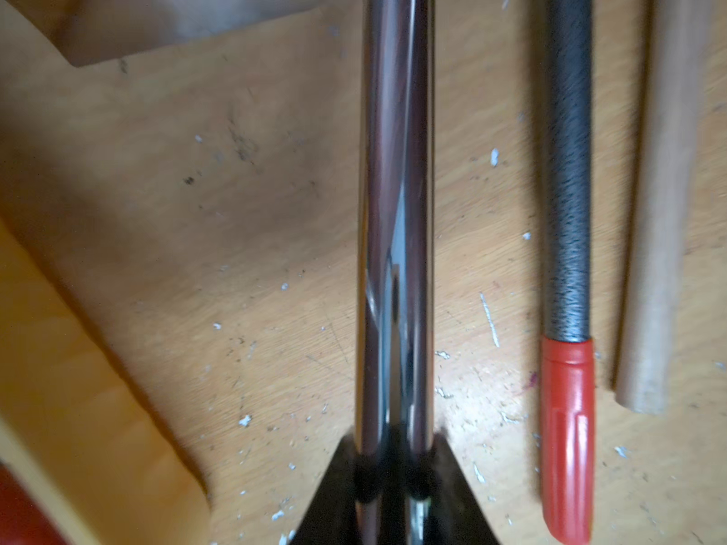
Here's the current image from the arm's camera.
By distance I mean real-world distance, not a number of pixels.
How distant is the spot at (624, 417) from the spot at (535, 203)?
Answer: About 5.3 inches
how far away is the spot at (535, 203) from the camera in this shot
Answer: About 6.3 inches
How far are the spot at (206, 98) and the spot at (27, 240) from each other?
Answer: About 4.9 inches
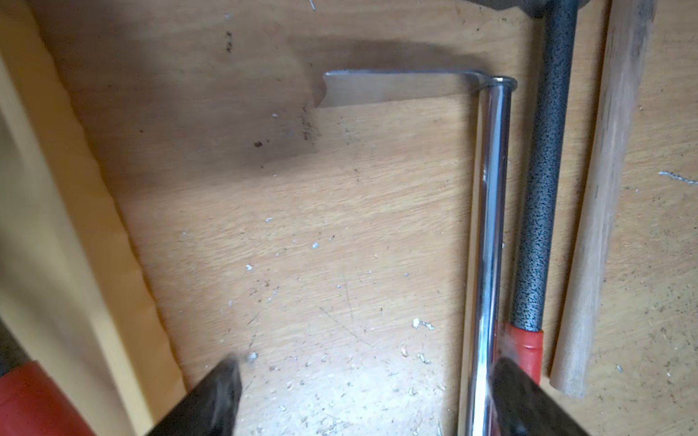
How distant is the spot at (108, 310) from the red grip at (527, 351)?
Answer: About 9.6 inches
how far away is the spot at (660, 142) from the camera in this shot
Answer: About 9.7 inches
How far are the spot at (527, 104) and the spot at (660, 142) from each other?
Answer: About 5.0 inches
